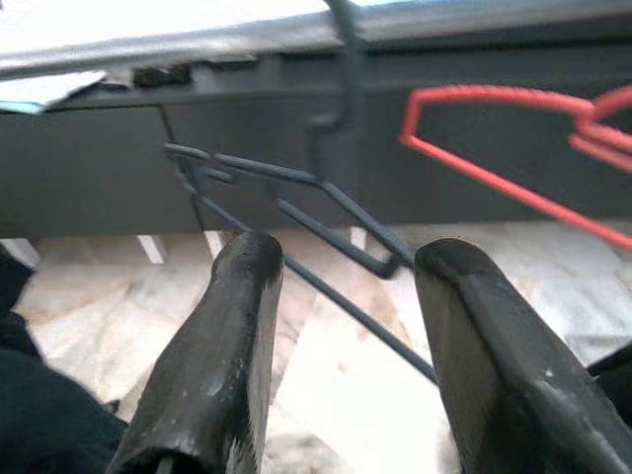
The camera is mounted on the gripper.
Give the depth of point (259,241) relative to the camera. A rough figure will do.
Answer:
10 cm
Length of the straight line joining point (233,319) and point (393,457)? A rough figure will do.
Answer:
83 cm
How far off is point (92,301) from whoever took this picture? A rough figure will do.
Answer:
107 cm
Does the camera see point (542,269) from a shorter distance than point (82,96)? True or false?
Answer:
False
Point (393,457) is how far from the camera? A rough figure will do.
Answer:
76 cm
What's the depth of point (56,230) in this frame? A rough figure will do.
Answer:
95 cm
